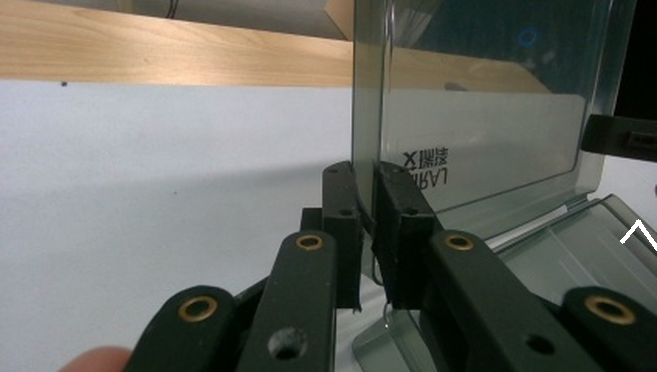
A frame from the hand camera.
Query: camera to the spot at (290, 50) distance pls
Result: around 0.291 m
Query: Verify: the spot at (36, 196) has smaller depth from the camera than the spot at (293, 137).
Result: yep
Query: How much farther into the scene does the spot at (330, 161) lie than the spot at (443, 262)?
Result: around 0.121 m
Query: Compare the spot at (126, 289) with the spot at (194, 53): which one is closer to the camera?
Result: the spot at (126, 289)
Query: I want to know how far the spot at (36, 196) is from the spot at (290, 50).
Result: around 0.223 m
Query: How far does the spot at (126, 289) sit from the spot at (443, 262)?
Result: around 0.101 m
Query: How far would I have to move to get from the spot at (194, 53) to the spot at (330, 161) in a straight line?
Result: around 0.134 m
